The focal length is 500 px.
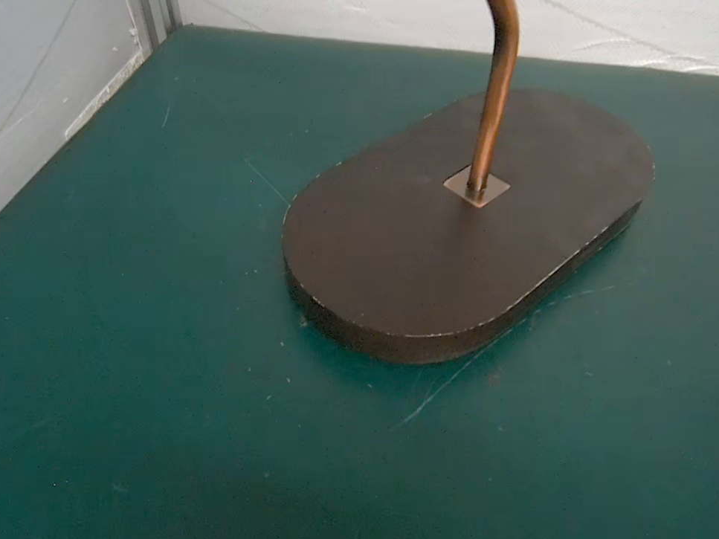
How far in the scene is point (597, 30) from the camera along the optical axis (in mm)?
359

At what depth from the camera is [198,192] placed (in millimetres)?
279

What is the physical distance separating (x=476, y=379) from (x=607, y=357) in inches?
2.22

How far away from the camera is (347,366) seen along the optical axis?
0.206 m

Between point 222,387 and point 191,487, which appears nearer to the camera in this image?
point 191,487

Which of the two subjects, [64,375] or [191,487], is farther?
[64,375]

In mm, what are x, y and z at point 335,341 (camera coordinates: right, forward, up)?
(-11, 212, -29)

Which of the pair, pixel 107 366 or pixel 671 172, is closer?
pixel 107 366

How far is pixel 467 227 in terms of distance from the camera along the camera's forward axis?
236 mm

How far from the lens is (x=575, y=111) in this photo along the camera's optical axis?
1.020ft

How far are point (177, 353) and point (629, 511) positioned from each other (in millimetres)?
179

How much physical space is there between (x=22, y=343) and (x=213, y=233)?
0.100 metres

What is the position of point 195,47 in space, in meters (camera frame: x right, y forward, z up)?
(-0.131, 0.398, 0.163)

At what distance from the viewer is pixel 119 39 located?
0.399 m

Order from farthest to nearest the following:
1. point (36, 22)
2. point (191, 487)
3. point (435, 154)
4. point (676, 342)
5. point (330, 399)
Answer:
point (36, 22) → point (435, 154) → point (676, 342) → point (330, 399) → point (191, 487)

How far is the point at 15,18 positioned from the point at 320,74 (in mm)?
200

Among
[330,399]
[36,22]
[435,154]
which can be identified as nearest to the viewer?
[330,399]

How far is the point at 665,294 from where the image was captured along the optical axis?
24.0 cm

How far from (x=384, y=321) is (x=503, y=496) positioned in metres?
0.072

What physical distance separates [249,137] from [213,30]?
0.497ft

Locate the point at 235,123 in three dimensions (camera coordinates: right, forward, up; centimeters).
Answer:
(-8.3, 32.9, 8.9)

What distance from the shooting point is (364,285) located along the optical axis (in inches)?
8.25

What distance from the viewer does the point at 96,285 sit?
23.2cm
